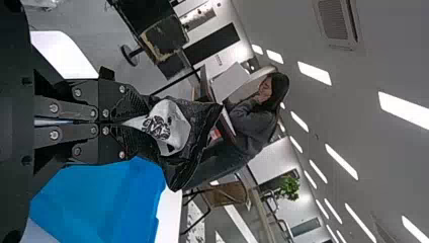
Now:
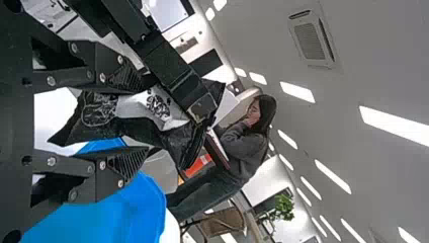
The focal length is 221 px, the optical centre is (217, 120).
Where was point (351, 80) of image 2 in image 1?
[373, 63]
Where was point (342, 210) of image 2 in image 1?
[347, 195]
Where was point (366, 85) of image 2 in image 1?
[389, 70]
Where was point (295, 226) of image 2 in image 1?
[299, 206]
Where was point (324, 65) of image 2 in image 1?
[346, 45]
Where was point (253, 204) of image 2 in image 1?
[259, 182]
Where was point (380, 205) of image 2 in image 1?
[387, 193]
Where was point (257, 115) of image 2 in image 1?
[268, 93]
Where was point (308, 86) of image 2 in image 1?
[326, 68]
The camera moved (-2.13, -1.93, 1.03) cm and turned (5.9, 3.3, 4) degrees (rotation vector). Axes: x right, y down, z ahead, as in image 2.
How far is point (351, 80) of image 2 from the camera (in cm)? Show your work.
Same point in image 1: (373, 63)
Lens distortion: small
With the camera's turn undone = (373, 63) rotated by (-5.9, -3.3, -4) degrees = (348, 79)
Shift in x = 348 - 351 = -3 px, too small to triangulate
Estimated depth ≈ 284.3 cm
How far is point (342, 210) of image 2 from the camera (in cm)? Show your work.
Same point in image 1: (347, 195)
Lens distortion: small
With the camera's turn undone = (347, 195) rotated by (-5.9, -3.3, -4) degrees = (341, 209)
Shift in x = 341 - 342 = -1 px, too small to triangulate
Estimated depth ≈ 535.1 cm
